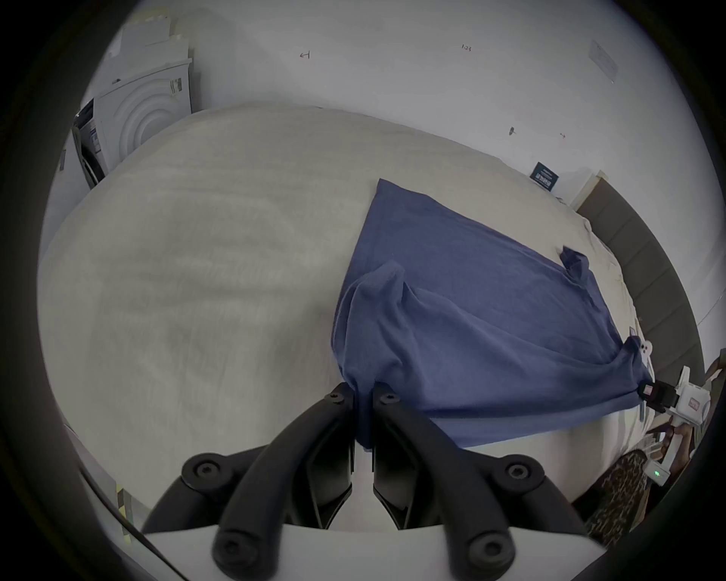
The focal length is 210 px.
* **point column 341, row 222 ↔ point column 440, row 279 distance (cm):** 13.6
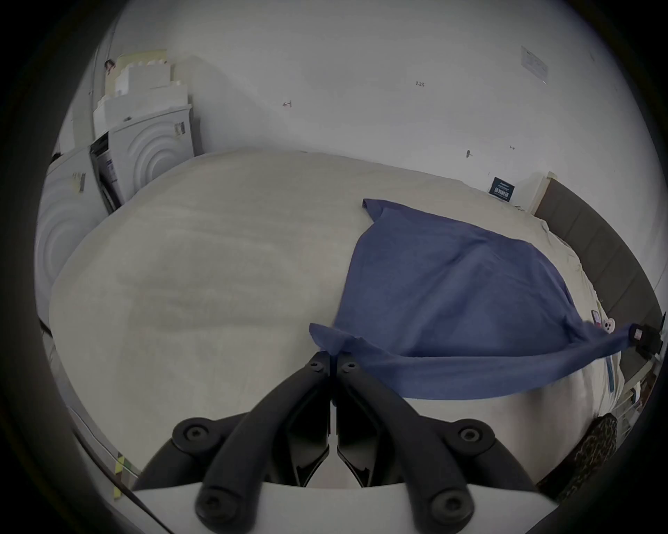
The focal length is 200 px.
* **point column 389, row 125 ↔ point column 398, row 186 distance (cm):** 47.9
